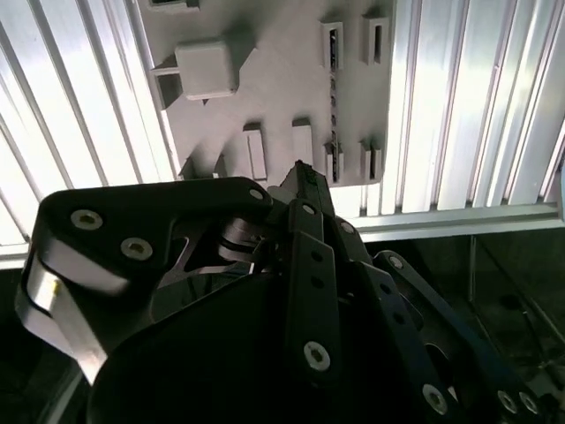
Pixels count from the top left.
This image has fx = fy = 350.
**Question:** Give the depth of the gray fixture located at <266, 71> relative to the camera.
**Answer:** 31 centimeters.

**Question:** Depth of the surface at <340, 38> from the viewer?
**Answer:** 28 centimeters.

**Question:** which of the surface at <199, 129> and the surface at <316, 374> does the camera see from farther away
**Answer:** The surface at <199, 129>.

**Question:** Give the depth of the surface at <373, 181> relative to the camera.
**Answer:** 35 centimeters.

